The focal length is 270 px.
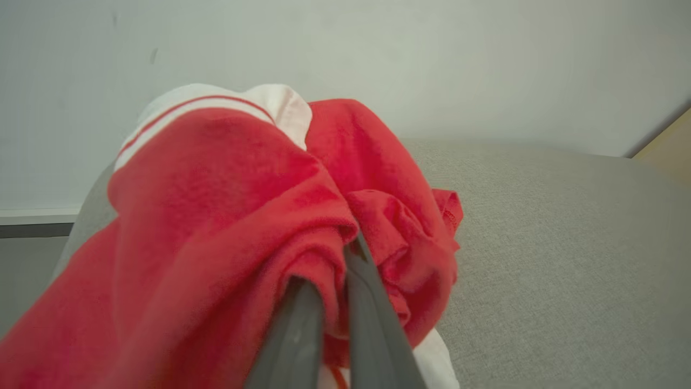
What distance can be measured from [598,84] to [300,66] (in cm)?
52.2

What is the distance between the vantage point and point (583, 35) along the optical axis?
14.41 inches

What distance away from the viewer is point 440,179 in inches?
8.58

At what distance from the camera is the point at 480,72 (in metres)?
0.390

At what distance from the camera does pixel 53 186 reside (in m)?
0.396

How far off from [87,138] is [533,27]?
0.646m

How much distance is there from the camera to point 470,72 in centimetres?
38.7

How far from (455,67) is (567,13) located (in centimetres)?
16.5

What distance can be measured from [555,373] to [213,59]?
0.426 m

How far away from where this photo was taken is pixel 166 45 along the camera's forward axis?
0.292 meters

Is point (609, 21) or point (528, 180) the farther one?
point (609, 21)

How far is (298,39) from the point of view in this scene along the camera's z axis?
31.5 cm

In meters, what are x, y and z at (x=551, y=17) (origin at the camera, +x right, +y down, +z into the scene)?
(0.285, -0.276, 0.340)

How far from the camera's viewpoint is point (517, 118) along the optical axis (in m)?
0.468

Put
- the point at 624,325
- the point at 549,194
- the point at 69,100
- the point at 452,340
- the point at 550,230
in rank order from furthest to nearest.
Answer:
1. the point at 69,100
2. the point at 549,194
3. the point at 550,230
4. the point at 624,325
5. the point at 452,340

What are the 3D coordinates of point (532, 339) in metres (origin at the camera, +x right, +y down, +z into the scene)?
(0.102, 0.067, 0.139)

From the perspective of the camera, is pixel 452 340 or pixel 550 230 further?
pixel 550 230
